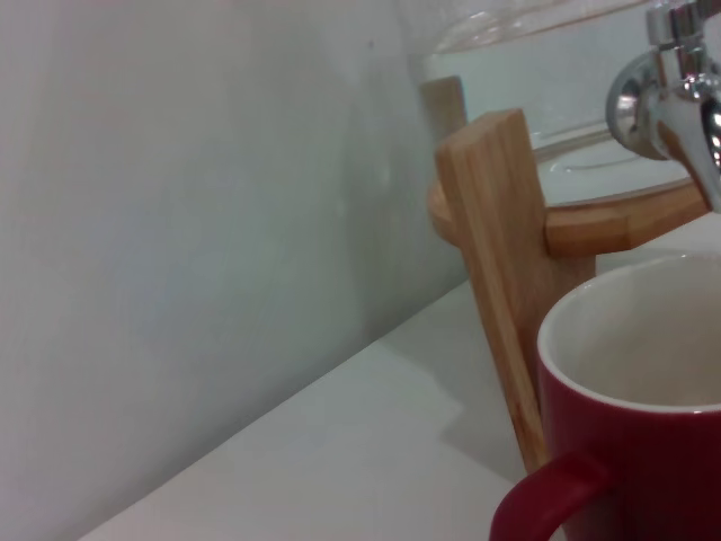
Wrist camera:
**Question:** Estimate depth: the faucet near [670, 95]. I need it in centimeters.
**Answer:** It's about 19.1 cm away.

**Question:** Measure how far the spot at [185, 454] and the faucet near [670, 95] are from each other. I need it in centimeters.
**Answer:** Around 29.8 cm.

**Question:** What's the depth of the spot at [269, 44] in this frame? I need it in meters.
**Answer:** That's 0.368 m.

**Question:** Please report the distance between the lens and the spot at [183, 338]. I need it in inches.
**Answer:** Looks like 14.4 in.

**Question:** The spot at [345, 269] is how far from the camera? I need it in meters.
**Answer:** The depth is 0.422 m.

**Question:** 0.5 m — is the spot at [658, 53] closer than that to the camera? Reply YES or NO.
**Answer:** YES

